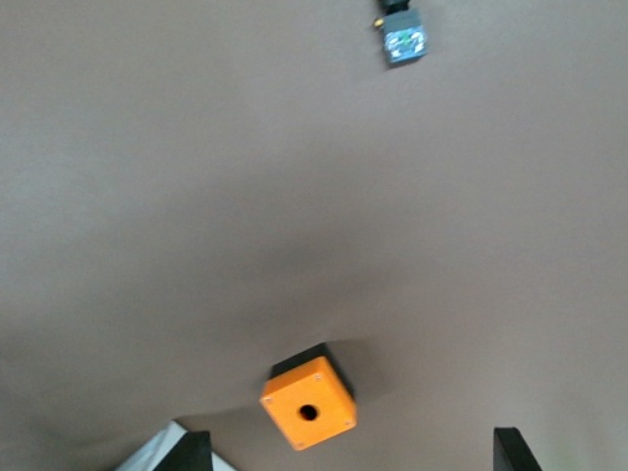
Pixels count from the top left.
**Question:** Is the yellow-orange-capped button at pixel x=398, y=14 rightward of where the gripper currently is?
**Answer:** Yes.

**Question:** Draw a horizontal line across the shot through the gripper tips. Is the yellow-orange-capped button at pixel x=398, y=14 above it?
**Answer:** Yes.

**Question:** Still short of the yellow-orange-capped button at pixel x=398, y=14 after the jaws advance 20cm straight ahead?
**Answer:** Yes.

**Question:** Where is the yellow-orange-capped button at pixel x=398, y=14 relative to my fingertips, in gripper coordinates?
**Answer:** Right 2.5cm / up 24.3cm / forward 27.4cm.

